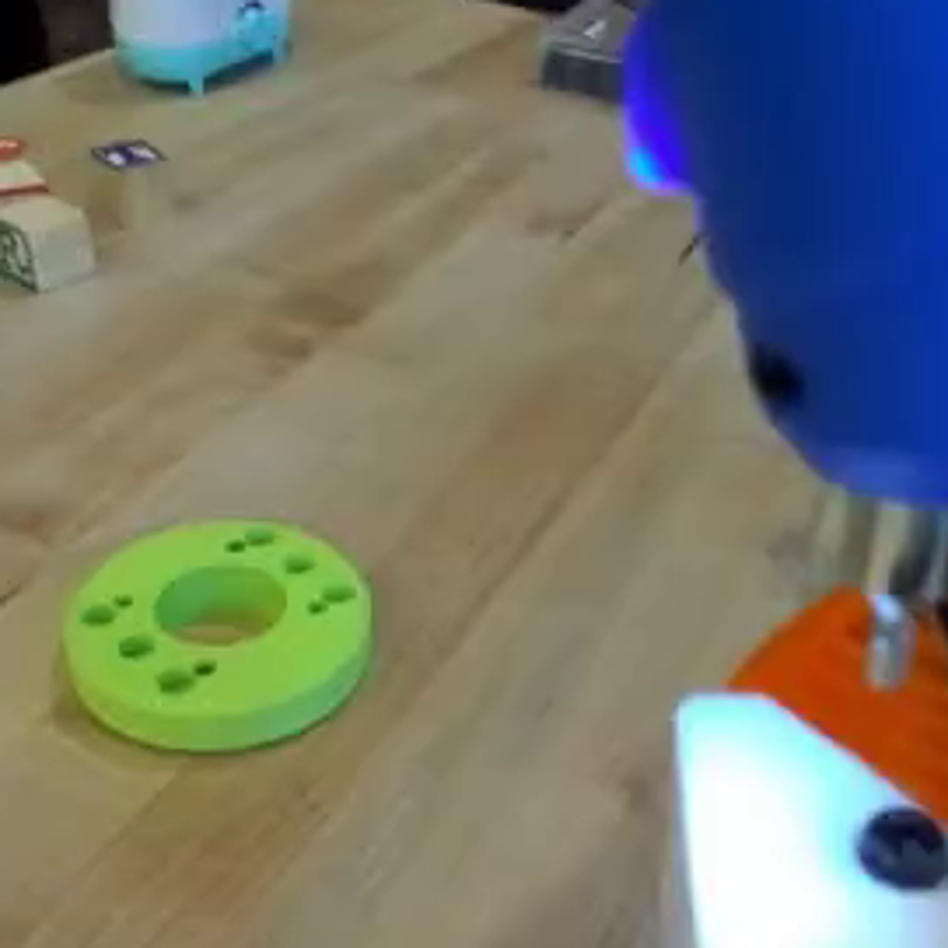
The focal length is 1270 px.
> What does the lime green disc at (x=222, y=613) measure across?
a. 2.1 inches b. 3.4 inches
b
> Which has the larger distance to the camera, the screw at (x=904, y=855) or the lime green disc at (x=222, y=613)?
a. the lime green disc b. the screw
a
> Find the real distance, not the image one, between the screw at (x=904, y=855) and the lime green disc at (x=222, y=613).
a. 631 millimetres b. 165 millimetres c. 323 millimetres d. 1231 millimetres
c
